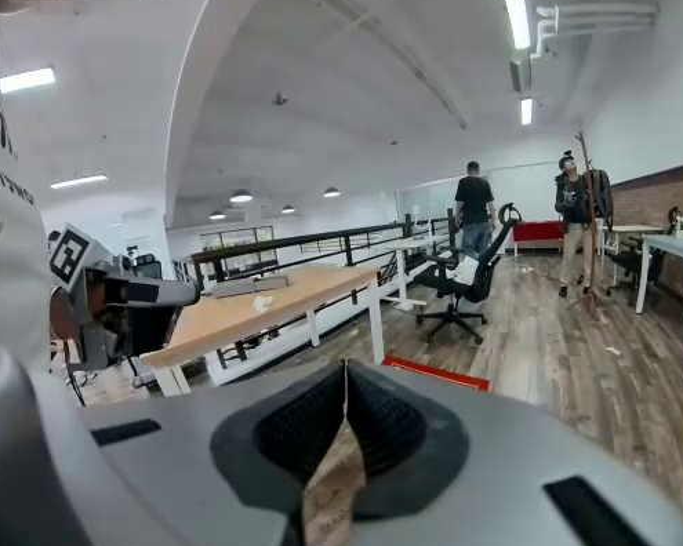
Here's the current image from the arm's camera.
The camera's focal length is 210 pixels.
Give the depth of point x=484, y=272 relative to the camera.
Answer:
1.4 meters
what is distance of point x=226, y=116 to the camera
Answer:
2.9 meters
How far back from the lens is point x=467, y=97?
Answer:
2.9 meters
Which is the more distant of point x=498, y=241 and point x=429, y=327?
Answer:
point x=429, y=327
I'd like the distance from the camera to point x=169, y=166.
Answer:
1.9 meters
